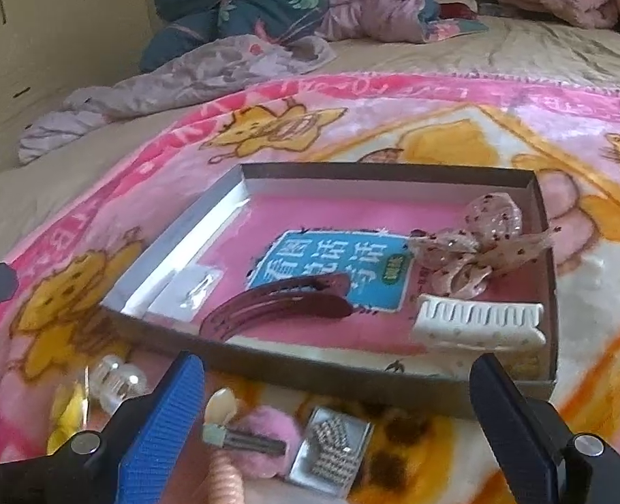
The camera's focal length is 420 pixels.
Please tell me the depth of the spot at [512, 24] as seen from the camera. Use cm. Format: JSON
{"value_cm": 122.2}
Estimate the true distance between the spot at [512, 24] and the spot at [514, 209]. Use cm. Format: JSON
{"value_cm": 136.1}
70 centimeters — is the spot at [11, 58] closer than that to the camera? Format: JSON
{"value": false}
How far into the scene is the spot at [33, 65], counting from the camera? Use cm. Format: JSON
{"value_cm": 184.9}
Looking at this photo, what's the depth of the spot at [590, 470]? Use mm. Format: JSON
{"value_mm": 58}
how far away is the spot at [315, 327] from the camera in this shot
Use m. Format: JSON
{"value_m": 0.285}
